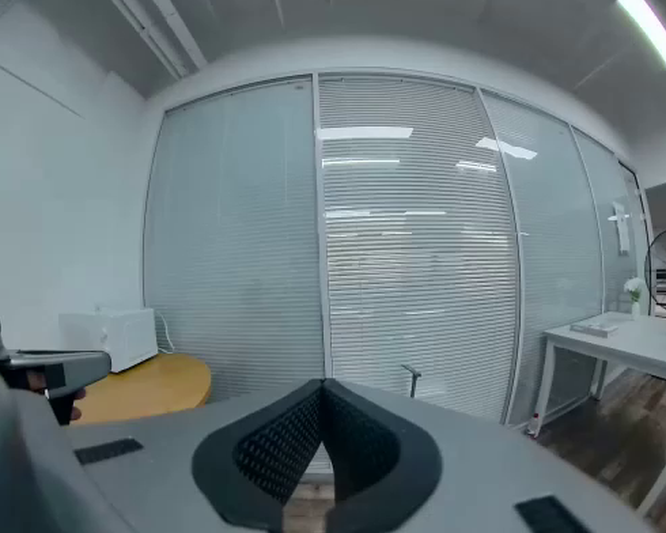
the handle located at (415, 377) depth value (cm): 79.2
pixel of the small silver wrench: Not visible
